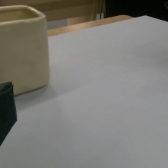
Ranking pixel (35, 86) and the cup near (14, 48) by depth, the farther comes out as pixel (35, 86).
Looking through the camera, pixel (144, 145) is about 8 inches away.
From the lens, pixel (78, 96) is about 10 inches away.
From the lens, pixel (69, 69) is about 13 inches away.
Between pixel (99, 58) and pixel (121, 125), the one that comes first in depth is pixel (121, 125).
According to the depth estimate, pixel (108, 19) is 26 inches from the camera.
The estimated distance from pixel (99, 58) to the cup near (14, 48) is 8 inches.
